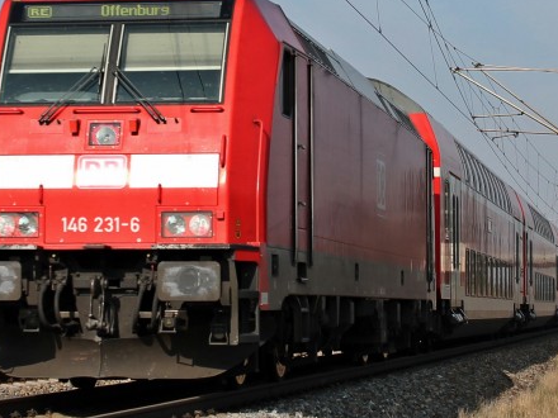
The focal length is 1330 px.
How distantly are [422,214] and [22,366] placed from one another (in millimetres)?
9980

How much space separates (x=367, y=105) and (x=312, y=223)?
11.4ft

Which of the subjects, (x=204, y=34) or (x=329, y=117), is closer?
(x=204, y=34)

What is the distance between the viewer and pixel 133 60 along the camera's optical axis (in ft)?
38.2

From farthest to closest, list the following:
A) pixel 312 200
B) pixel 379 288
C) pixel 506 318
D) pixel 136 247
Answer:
pixel 506 318 > pixel 379 288 > pixel 312 200 > pixel 136 247

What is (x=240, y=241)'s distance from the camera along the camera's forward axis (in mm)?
11132

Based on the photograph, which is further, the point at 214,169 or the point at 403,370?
the point at 403,370

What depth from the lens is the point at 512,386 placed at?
20109mm

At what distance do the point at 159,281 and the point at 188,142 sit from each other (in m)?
1.22

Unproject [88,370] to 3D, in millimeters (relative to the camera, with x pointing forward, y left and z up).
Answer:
(11407, 1627, -1371)

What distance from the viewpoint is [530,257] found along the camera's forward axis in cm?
3600

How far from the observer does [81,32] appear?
11818 millimetres

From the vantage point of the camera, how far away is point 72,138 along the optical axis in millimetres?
11401

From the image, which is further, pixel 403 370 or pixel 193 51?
pixel 403 370

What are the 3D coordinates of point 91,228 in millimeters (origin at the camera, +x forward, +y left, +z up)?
(11187, 1576, -165)

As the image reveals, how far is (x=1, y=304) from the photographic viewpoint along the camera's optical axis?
11.4 metres

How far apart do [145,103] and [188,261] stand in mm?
1478

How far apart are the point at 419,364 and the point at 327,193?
7511 millimetres

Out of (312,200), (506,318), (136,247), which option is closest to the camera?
(136,247)

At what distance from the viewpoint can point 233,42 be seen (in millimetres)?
11474

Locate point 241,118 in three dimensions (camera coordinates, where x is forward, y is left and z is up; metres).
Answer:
(11.33, 0.32, 0.77)

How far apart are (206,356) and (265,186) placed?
60.6 inches

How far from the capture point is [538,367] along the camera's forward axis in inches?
987
